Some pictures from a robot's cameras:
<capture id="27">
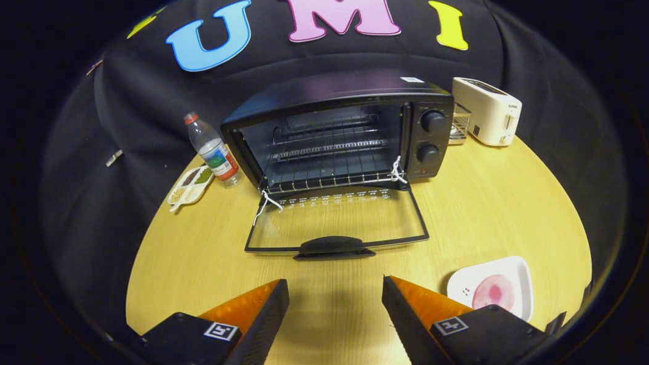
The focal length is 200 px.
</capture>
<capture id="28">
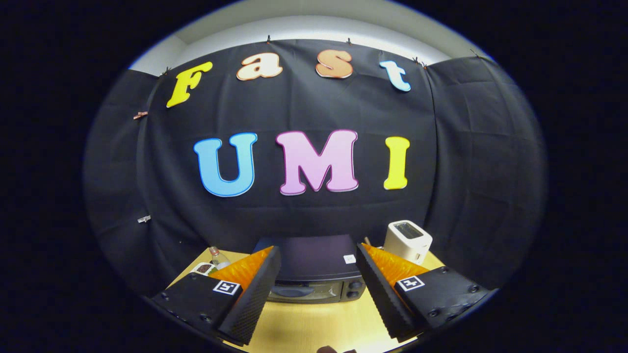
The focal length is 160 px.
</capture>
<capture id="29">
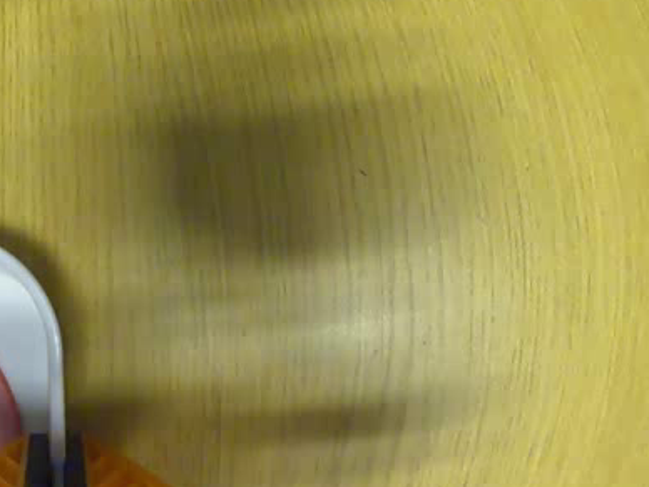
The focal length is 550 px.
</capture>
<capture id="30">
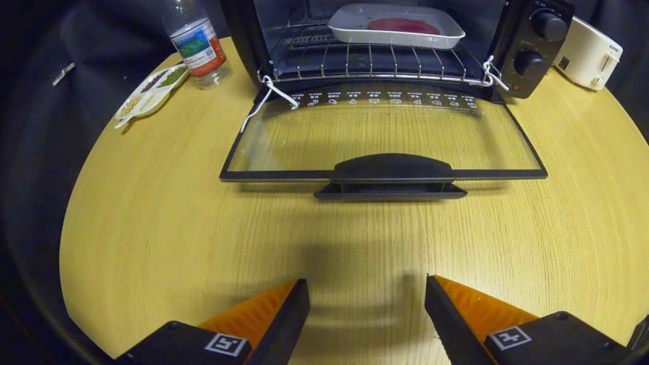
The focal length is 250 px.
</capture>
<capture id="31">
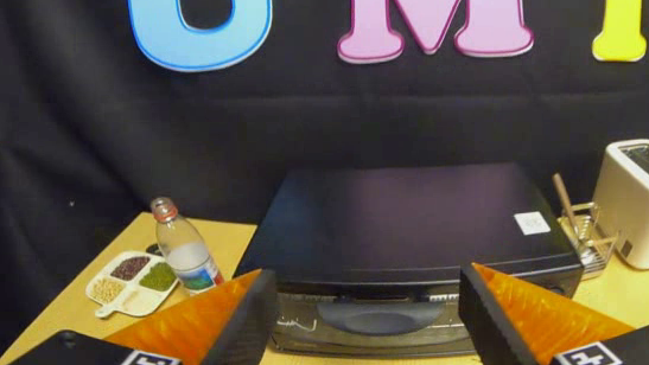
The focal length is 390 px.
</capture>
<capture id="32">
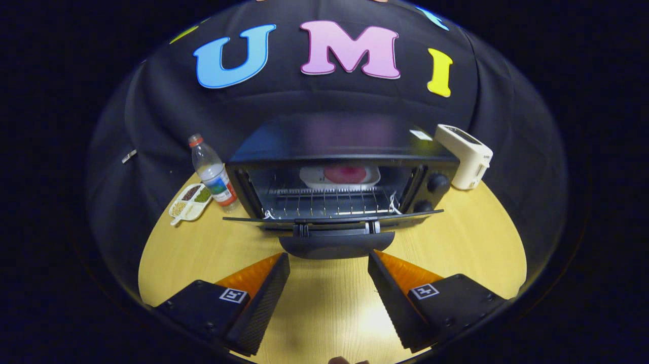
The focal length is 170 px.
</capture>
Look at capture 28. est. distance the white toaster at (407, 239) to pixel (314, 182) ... 18.9 inches.
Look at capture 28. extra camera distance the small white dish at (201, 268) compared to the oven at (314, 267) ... 3.9 inches.
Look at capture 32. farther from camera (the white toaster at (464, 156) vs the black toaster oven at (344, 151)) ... The white toaster.
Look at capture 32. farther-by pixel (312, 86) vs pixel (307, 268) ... 8.6 inches.
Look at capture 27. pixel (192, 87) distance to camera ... 20.1 inches.
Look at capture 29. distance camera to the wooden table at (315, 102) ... 6.2 inches.
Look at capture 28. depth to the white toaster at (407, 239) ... 18.9 inches.
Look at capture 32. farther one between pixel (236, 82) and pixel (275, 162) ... Pixel (236, 82).
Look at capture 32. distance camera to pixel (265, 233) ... 11.6 inches.
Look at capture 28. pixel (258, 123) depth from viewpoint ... 25.4 inches.
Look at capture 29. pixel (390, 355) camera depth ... 6.5 inches.
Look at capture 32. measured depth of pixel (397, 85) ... 18.4 inches.
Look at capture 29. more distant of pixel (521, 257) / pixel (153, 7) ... Pixel (521, 257).
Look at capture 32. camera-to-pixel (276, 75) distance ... 16.2 inches.
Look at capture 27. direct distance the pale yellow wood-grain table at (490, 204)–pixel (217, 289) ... 20.3 inches.
